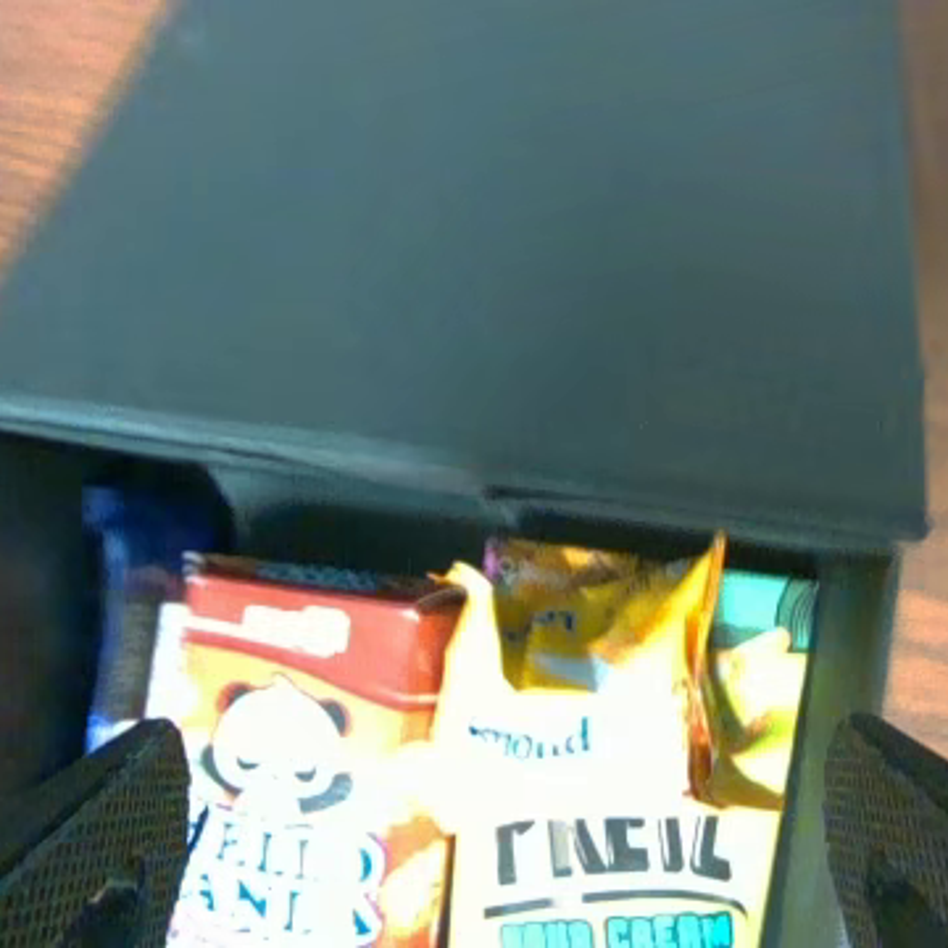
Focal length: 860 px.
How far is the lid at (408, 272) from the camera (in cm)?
18.6
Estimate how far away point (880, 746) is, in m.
0.080
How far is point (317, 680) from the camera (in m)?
0.197
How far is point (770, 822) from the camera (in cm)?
19.1
